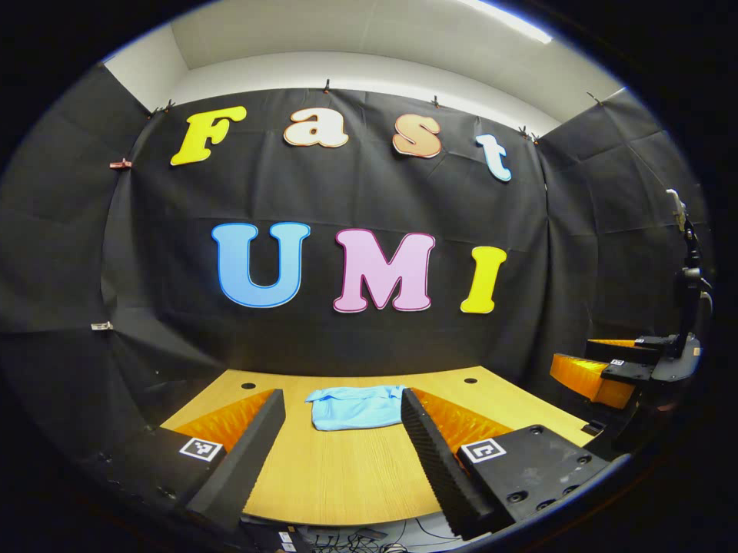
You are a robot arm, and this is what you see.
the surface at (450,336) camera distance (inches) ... 35.5
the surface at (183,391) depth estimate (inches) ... 25.0
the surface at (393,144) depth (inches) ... 33.3
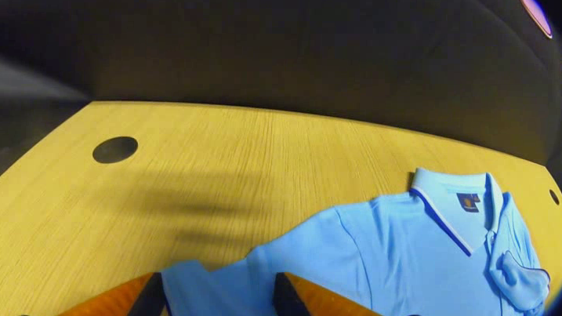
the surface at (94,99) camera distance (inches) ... 11.2
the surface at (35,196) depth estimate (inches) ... 6.0
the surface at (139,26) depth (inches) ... 7.8
